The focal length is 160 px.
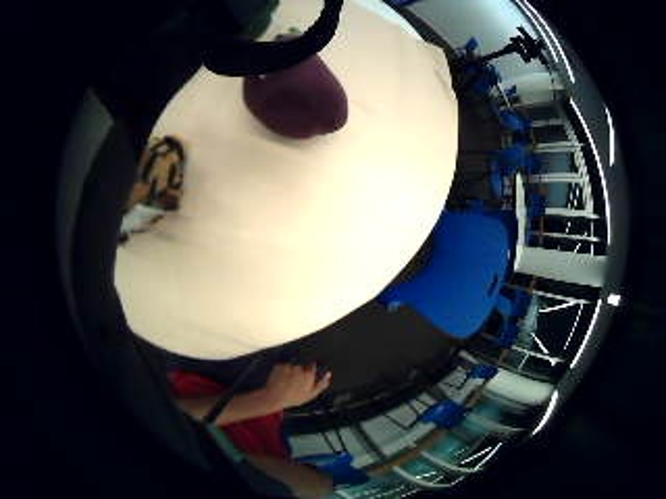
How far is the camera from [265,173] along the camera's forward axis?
160 mm

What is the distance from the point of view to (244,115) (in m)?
0.13

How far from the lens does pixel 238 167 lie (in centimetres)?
14.7

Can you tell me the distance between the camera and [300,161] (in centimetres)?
17.3

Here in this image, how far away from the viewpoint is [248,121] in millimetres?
136

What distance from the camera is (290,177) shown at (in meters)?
0.17

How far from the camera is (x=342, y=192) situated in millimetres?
201

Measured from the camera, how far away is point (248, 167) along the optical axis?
0.496 ft
